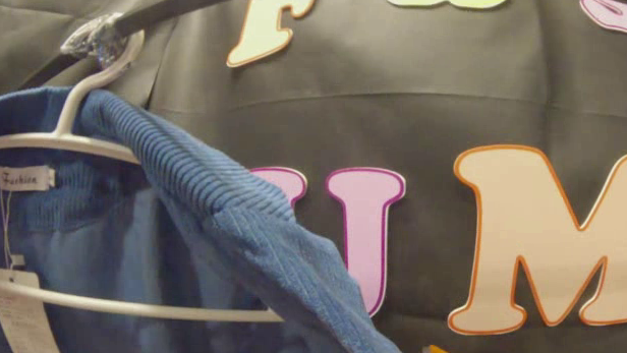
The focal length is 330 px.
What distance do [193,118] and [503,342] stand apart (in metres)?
0.72

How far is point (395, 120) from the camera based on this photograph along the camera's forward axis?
0.45 metres

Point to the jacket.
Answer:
(239,237)

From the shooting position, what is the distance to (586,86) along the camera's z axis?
347 mm

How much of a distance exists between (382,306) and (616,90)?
0.54 metres

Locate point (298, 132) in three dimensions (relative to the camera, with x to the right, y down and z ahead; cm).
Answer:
(-2.6, -7.9, 52.1)

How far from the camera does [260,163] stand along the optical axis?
547mm

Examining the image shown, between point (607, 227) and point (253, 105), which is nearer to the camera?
point (607, 227)

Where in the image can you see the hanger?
(87, 303)

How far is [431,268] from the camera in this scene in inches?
15.58

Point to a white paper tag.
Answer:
(27, 327)

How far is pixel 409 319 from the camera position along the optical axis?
0.40 m

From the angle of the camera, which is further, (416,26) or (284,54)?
(284,54)

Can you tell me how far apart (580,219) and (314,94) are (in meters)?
0.46

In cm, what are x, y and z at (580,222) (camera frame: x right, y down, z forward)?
(34.6, 6.0, 31.6)

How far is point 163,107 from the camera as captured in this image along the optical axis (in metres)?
0.67

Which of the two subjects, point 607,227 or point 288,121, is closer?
point 607,227

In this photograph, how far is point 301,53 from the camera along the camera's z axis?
22.31 inches

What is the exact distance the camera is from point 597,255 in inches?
11.80

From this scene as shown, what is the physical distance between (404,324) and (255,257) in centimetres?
37.5
